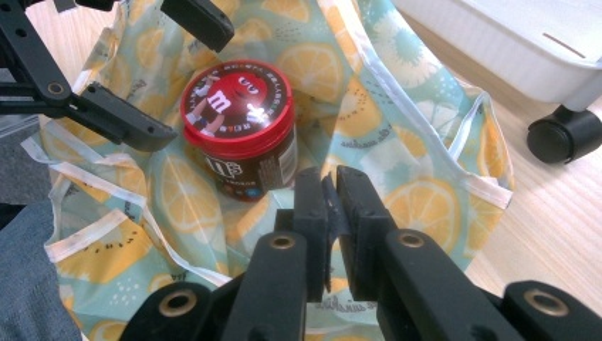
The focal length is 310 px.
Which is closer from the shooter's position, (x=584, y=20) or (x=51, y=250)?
(x=51, y=250)

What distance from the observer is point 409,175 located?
15.2 cm

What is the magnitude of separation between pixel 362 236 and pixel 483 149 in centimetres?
12.0

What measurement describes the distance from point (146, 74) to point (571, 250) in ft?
0.998

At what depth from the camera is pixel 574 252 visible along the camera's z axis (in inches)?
7.72

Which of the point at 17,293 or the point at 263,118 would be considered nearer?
the point at 263,118

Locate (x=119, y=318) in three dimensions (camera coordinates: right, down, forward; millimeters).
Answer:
(-75, 61, 126)

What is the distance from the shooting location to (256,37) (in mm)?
211

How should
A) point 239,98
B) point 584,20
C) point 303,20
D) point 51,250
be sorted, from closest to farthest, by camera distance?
point 51,250, point 239,98, point 303,20, point 584,20

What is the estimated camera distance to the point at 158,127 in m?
0.139

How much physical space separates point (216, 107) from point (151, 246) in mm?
80

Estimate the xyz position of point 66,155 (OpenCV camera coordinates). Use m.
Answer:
(-0.145, -0.009, 0.190)

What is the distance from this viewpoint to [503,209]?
0.109 meters

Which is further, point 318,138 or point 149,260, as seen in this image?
point 318,138

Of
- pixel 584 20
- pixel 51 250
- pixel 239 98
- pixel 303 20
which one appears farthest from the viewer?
pixel 584 20

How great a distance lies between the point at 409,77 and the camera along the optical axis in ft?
0.574

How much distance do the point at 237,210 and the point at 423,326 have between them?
5.95 inches

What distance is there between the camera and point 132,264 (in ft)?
0.470

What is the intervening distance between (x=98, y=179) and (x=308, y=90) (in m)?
0.142

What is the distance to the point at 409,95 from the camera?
0.578 ft

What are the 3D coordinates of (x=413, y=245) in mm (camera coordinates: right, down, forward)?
(24, 16, 64)

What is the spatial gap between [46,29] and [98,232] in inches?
12.28

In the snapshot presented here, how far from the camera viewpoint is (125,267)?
14.2 cm
